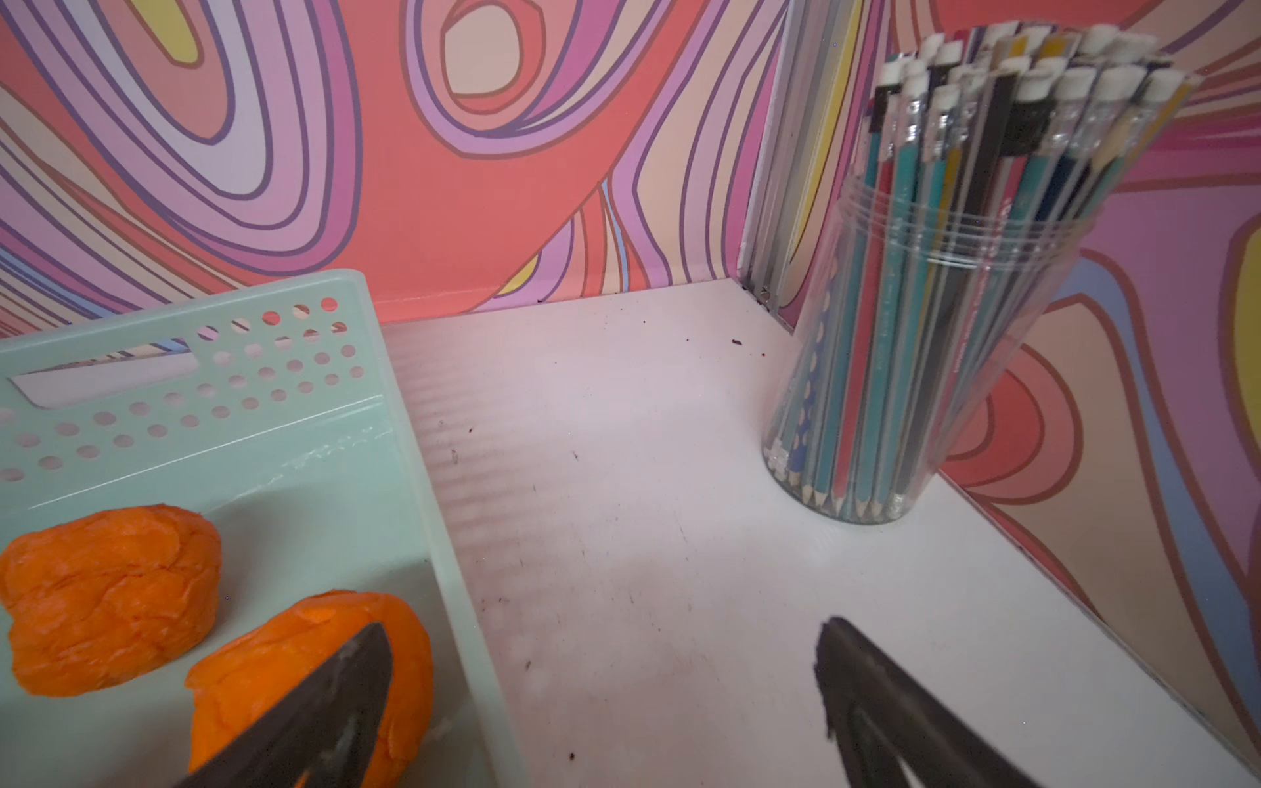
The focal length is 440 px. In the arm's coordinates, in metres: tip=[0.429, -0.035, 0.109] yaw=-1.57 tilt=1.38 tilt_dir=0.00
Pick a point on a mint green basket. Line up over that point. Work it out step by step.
Mint green basket: at (273, 441)
Spot straight below the gripper: (605, 779)
Error right in the picture: about -0.206 m
Error up in the picture: about 0.151 m
Picture right, in the arm's axes = (cos(yaw), sin(yaw)) = (cos(-1.57), sin(-1.57)) = (0.001, -1.000)
Picture up, in the arm's axes = (-sin(yaw), cos(yaw)) = (1.000, 0.001)
Move = error right * picture right + error up * picture up = -0.206 * (0.001, -1.000) + 0.151 * (1.000, 0.001) = (0.151, 0.206) m
Goal = tip + move = (0.429, -0.035) + (0.151, 0.206) = (0.580, 0.171) m
Length of the move = sqrt(0.151^2 + 0.206^2) = 0.255 m
Lined up before moving (within 0.02 m)? 0.255 >= 0.02, so no
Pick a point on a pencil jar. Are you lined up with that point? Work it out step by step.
Pencil jar: at (934, 285)
Spot straight below the gripper: (605, 779)
Error right in the picture: about 0.115 m
Error up in the picture: about 0.104 m
Picture right, in the arm's axes = (cos(yaw), sin(yaw)) = (cos(-1.57), sin(-1.57)) = (0.001, -1.000)
Picture up, in the arm's axes = (-sin(yaw), cos(yaw)) = (1.000, 0.001)
Move = error right * picture right + error up * picture up = 0.115 * (0.001, -1.000) + 0.104 * (1.000, 0.001) = (0.104, -0.115) m
Goal = tip + move = (0.429, -0.035) + (0.104, -0.115) = (0.533, -0.150) m
Length of the move = sqrt(0.104^2 + (-0.115)^2) = 0.155 m
Lined up (within 0.02 m)? 0.155 >= 0.02, so no
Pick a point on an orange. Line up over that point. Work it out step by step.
Orange: at (111, 581)
Spot straight below the gripper: (605, 779)
Error right in the picture: about -0.177 m
Error up in the picture: about 0.039 m
Picture right, in the arm's axes = (cos(yaw), sin(yaw)) = (cos(-1.57), sin(-1.57)) = (0.001, -1.000)
Picture up, in the arm's axes = (-sin(yaw), cos(yaw)) = (1.000, 0.001)
Move = error right * picture right + error up * picture up = -0.177 * (0.001, -1.000) + 0.039 * (1.000, 0.001) = (0.039, 0.177) m
Goal = tip + move = (0.429, -0.035) + (0.039, 0.177) = (0.468, 0.142) m
Length of the move = sqrt(0.039^2 + 0.177^2) = 0.181 m
Lined up before moving (within 0.02 m)? 0.181 >= 0.02, so no
